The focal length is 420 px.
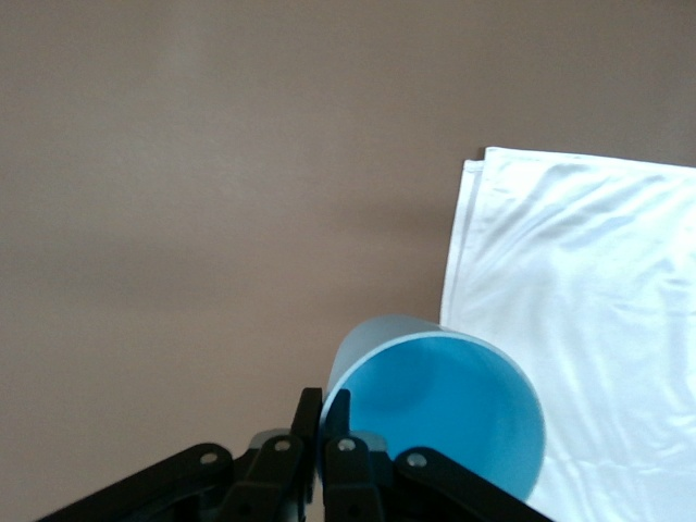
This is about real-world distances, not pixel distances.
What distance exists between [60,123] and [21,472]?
396 millimetres

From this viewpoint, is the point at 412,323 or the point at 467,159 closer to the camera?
the point at 412,323

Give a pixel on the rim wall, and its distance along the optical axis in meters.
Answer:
[339,381], 0.144 meters

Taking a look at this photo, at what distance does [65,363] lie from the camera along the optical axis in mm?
463

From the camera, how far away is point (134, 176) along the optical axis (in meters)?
0.43

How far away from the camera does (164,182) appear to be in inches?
17.02

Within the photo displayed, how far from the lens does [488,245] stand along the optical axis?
1.468ft

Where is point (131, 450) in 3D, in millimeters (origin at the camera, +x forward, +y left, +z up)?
(481, 254, -213)

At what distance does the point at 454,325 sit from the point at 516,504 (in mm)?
377

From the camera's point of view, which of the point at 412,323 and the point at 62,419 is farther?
the point at 62,419

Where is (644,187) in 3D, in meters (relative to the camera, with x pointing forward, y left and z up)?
(0.438, -0.307, 0.082)

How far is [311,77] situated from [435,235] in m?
0.20

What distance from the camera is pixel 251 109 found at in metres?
0.42

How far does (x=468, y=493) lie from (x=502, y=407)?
0.296ft

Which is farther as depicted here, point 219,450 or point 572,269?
point 572,269

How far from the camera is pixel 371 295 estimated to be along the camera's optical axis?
0.46 metres

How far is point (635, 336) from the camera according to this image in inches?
18.42

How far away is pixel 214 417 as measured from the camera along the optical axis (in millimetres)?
476
